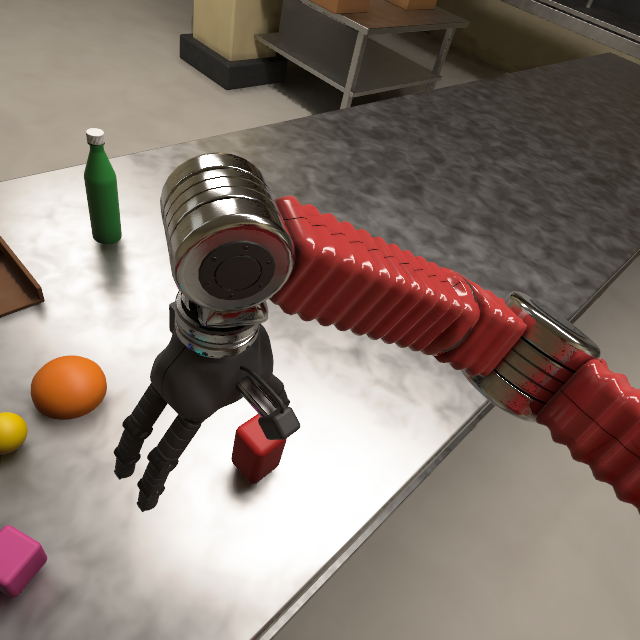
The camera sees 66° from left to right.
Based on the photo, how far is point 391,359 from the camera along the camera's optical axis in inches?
35.77

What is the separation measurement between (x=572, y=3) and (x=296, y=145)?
350.1cm

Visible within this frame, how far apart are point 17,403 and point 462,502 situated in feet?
4.742

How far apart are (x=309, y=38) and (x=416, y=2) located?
0.834 metres

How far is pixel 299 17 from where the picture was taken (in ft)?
13.321

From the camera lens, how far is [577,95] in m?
2.380

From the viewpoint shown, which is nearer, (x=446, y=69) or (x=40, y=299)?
(x=40, y=299)

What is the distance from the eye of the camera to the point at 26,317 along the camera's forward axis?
2.632 feet

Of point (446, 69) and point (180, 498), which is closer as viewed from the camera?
point (180, 498)

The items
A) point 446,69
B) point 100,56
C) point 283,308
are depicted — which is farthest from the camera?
point 446,69

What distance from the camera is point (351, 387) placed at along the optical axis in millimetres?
843

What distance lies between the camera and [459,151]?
1626mm

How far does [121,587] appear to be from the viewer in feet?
1.866

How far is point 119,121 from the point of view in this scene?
2.976 m

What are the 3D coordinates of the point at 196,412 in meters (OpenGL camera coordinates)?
(-0.090, -0.067, -0.356)

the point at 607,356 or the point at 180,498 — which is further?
the point at 607,356

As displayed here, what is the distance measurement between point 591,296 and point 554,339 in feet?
2.974

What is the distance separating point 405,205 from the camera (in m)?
1.308

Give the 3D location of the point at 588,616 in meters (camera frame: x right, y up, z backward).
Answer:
(0.827, -0.913, -1.508)

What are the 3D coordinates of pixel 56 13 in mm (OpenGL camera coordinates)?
(-2121, 2467, -3942)

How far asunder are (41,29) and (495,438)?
4.209m

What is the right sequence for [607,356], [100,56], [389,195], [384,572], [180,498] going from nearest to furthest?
[180,498]
[389,195]
[384,572]
[607,356]
[100,56]

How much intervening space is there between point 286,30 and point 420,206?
3.134 metres
